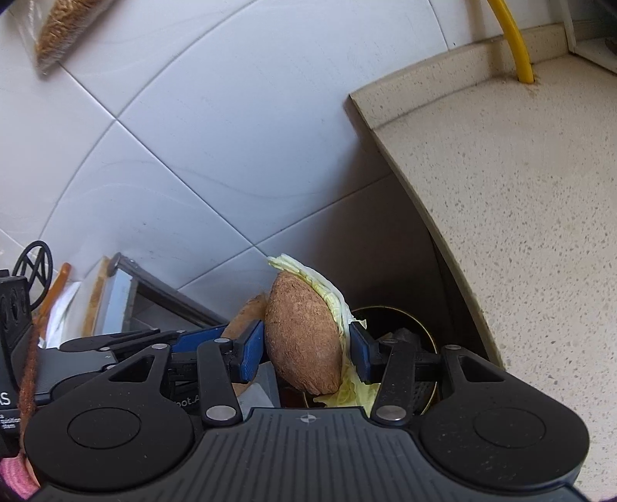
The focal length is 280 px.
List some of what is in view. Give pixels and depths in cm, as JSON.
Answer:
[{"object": "pale cabbage leaf", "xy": [331, 301], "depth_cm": 13.7}, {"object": "bin", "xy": [418, 328], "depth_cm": 40.8}]

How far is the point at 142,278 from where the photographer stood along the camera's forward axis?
37.3 cm

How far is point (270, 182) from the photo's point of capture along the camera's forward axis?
1.039 feet

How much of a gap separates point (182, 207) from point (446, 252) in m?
0.292

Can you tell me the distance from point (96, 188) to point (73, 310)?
21.7 cm

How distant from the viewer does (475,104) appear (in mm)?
207

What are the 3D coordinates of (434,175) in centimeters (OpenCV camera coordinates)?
(9.4, -6.3, 19.2)

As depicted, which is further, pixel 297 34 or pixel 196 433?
pixel 297 34

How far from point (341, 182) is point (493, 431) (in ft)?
1.025

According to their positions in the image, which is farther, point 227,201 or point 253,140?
point 227,201

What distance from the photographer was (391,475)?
3.9 cm

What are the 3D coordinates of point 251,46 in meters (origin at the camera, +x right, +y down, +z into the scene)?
(-0.050, -0.188, 0.200)

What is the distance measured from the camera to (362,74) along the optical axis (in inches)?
9.11

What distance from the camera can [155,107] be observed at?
22.6cm

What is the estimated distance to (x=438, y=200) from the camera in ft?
0.592

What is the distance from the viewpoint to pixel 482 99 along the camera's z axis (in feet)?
0.677

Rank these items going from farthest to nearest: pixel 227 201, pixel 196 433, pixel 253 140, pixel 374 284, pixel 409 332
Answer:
pixel 374 284 > pixel 409 332 > pixel 227 201 > pixel 253 140 > pixel 196 433
